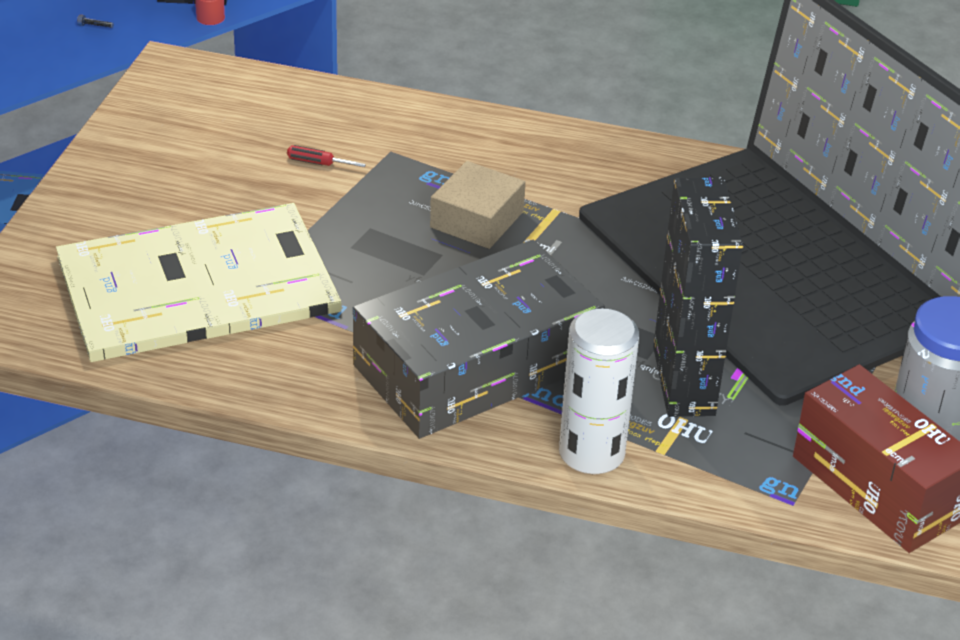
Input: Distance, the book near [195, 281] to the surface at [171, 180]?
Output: Around 0.6 feet.
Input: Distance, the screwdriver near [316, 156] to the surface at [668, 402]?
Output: Around 1.5 feet.
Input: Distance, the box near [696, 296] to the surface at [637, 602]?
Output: Around 3.7 feet.
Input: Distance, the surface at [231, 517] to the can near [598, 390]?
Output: Around 4.2 feet.
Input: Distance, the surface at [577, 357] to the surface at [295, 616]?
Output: Around 3.8 feet.
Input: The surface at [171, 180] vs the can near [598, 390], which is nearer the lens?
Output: The can near [598, 390] is nearer the lens.
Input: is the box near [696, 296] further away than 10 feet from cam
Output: No.
